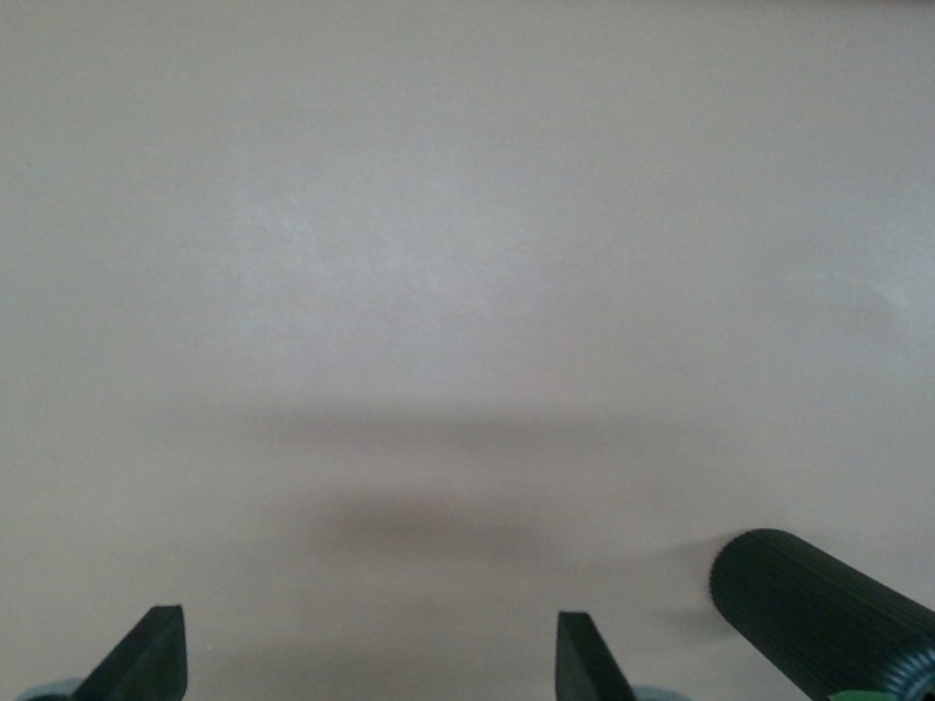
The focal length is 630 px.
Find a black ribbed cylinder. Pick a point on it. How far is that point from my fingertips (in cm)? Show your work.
Where the fingertips would meet: at (376, 623), depth ≈ 16.4 cm
Black ribbed cylinder: at (839, 631), depth ≈ 40.4 cm
Ahead = object depth - fingertip depth = 40.4 - 16.4 = 24.0 cm
Right of the fingertips ≈ 28.4 cm
Down from the fingertips ≈ 9.4 cm
Total distance = sqrt(ahead^2 + right^2 + down^2) = sqrt(24.0^2 + 28.4^2 + 9.4^2) = 38.4 cm
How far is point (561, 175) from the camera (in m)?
0.51
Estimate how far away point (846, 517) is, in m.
0.55
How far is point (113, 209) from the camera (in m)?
0.49
